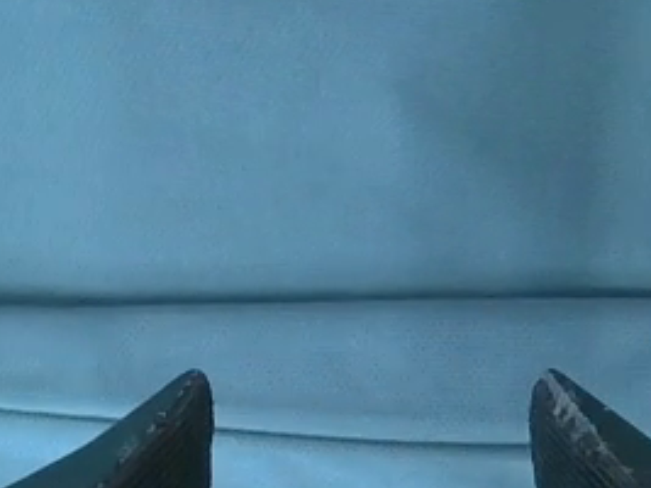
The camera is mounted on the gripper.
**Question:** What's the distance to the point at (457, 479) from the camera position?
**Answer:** 227 mm

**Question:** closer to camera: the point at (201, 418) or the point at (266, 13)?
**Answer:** the point at (201, 418)

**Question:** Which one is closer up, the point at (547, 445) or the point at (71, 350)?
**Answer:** the point at (547, 445)

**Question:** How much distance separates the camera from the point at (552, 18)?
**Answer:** 192 mm

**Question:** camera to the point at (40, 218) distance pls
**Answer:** 228 mm

